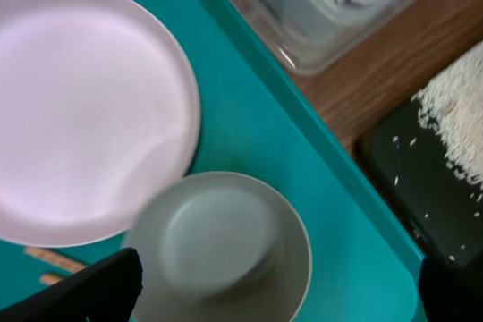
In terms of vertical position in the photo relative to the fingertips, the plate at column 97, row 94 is further up.
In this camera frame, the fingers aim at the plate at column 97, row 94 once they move up.
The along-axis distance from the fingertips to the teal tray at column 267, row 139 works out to 15.2 cm.
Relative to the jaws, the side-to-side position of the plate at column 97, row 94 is 14.1 cm to the left.
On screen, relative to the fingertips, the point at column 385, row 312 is lower.
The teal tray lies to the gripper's left.
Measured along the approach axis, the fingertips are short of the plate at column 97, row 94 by 15.1 cm.
